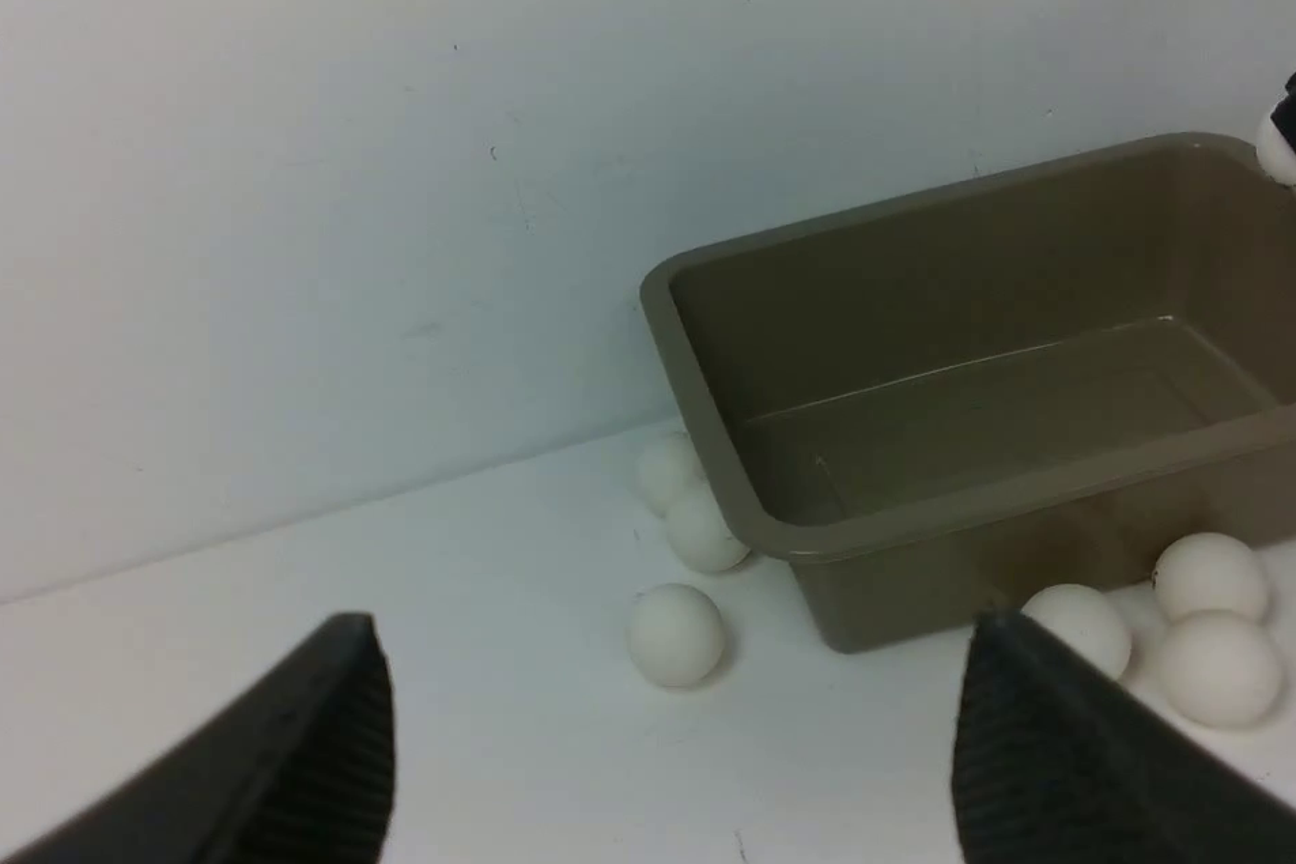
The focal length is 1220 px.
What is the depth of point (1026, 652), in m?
0.10
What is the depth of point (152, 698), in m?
0.57
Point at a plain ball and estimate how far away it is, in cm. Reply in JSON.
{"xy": [677, 640], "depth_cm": 50.7}
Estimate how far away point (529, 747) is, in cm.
50.6
